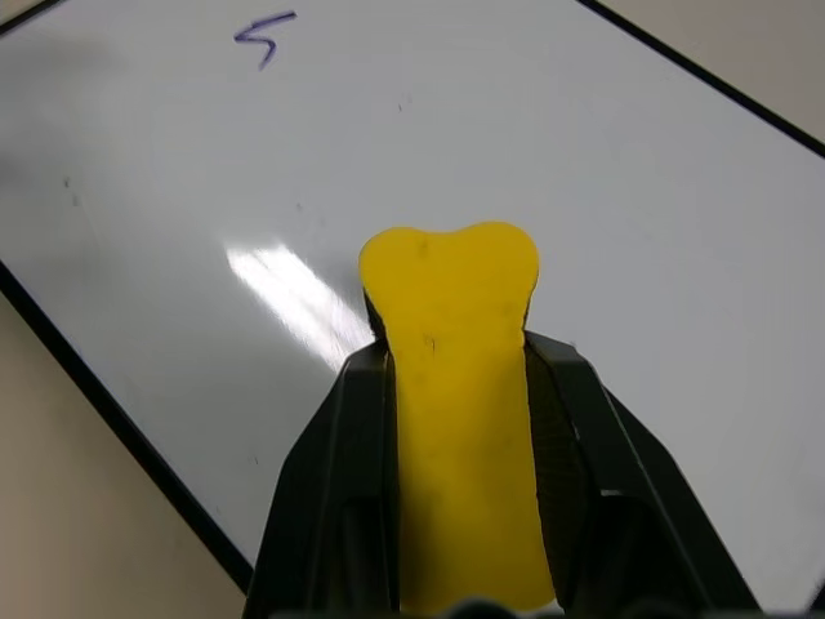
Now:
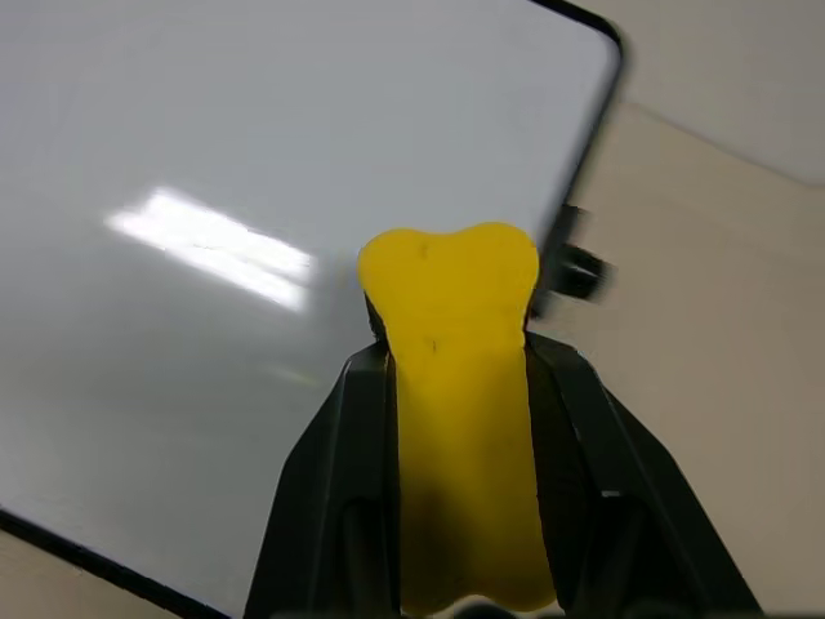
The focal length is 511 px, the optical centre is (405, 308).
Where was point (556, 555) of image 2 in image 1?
on the gripper
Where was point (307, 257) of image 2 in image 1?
hidden
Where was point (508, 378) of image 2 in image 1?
moved
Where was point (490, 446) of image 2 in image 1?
moved
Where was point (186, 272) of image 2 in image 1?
hidden
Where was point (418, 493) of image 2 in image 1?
moved
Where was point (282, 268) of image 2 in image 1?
hidden
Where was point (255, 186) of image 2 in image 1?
[565, 300]
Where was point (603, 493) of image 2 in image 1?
on the gripper
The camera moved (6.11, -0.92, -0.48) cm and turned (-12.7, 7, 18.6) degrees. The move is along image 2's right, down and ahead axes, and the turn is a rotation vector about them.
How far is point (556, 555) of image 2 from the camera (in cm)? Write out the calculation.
Match in image 1: it moves with the camera, so can't triangulate
Depth by eye ≈ 7.5 cm
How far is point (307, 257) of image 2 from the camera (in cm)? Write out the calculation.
Match in image 1: hidden, so can't triangulate
Depth by eye ≈ 14.1 cm
